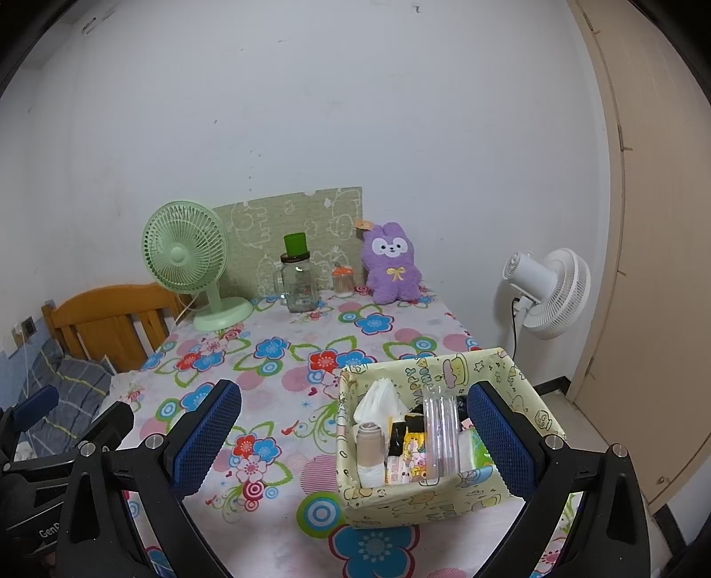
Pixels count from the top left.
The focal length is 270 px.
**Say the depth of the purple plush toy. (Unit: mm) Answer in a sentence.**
The purple plush toy is at a depth of 659 mm.

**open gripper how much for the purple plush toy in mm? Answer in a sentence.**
Measured across, the purple plush toy comes to 120 mm.

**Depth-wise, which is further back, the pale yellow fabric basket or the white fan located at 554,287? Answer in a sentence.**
Checking the pale yellow fabric basket against the white fan located at 554,287, the farther from the camera turns out to be the white fan.

